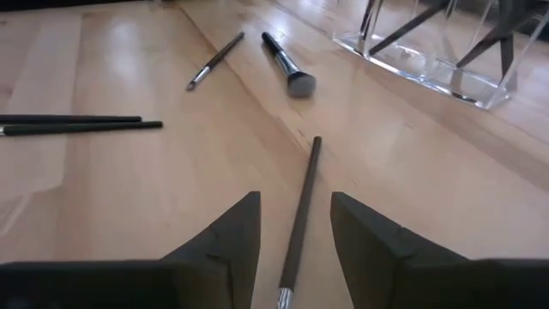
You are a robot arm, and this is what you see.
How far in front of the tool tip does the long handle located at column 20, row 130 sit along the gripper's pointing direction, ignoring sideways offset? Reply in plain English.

In the gripper's forward direction, the gap from the tips to the long handle located at column 20, row 130 measures 9.5 cm.

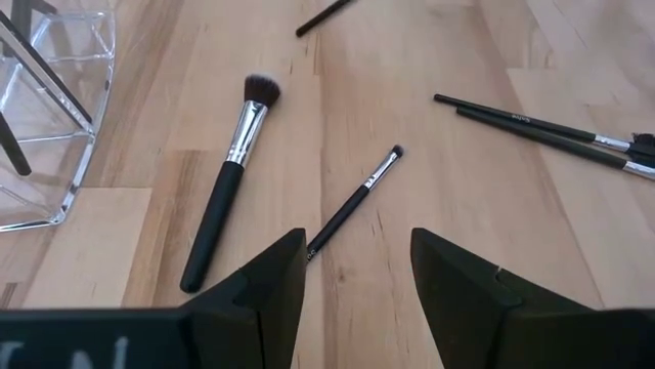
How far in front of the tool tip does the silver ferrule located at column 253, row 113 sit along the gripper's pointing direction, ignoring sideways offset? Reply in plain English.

In the gripper's forward direction, the gap from the tips to the silver ferrule located at column 253, row 113 measures 10.8 cm.

